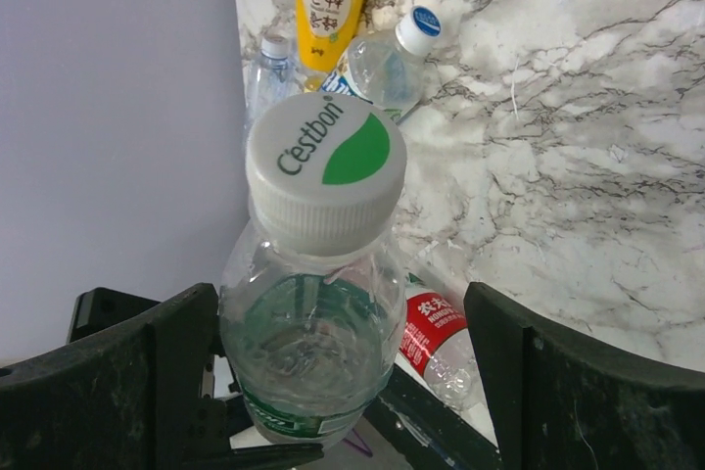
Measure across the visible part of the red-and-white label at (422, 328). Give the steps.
Actual span: about 5.8 cm
Edge pixels: (401, 352), (447, 302)
Span in pixels = sqrt((447 - 401)^2 + (352 - 302)^2) = 68 px
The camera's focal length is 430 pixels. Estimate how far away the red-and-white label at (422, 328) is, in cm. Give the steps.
Depth = focal length * actual span / span in pixels = 430 * 5.8 / 68 = 36.7 cm
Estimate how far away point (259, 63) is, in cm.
52.7
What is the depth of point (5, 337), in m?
0.663
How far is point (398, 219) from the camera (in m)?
0.437
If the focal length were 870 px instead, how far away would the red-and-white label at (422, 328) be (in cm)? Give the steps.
Depth = focal length * actual span / span in pixels = 870 * 5.8 / 68 = 74.2 cm
